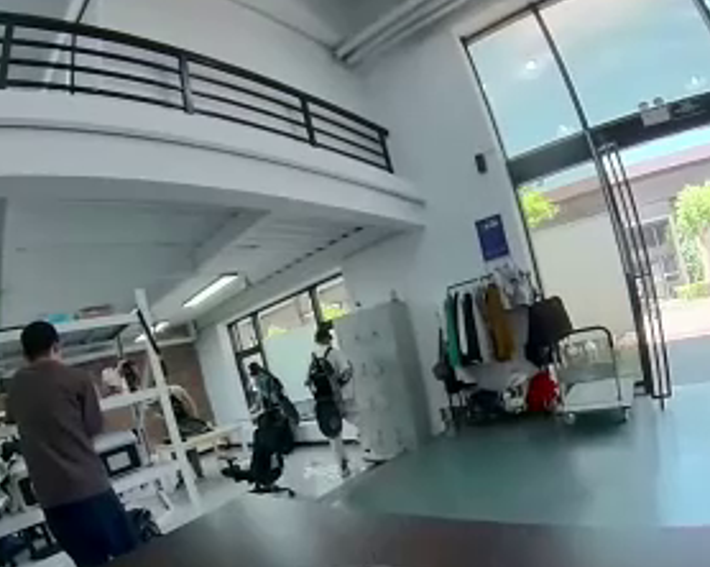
How much farther away does point (340, 343) sit than point (450, 376)? 63 centimetres, approximately.
How much farther away does point (70, 517) sit than point (287, 535)? 34 centimetres, approximately.
How much farther away does point (366, 139) sit than point (512, 476)? 201 centimetres, approximately.
Guess how far point (455, 151) is from the lens. Point (455, 151) sits about 397 centimetres away.
How far do you reckon point (366, 139) is from point (340, 343)? Roughly 225 centimetres.
